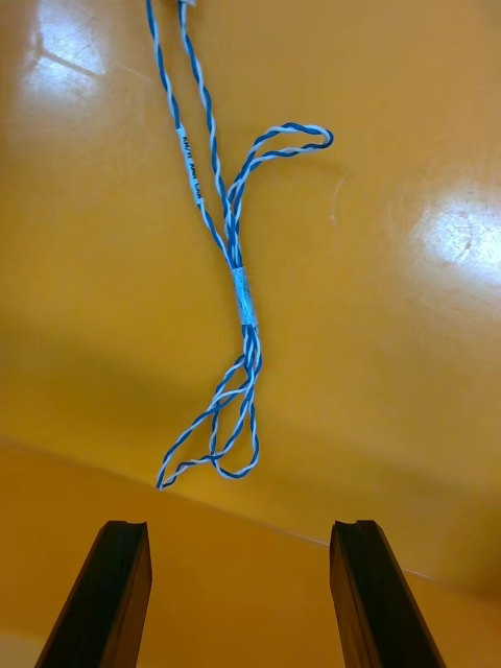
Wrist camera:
Operator: Between pixel (396, 531) and pixel (466, 381), what's the distance?
a: 74 mm
b: 117 mm
Robot: a
Operator: need distance pixel (26, 162) to pixel (163, 129)
a: 73 mm
b: 46 mm
Robot: b
Operator: Give the depth of pixel (404, 356) relative to the camera.
a: 156 mm
b: 279 mm
Robot: a
Operator: please estimate depth for pixel (26, 162)
a: 89 mm
b: 134 mm
c: 200 mm
d: 298 mm
Robot: b
Operator: Measure the straight-line distance from pixel (404, 356) to pixel (416, 333). [mm]
Robot: 10 mm.
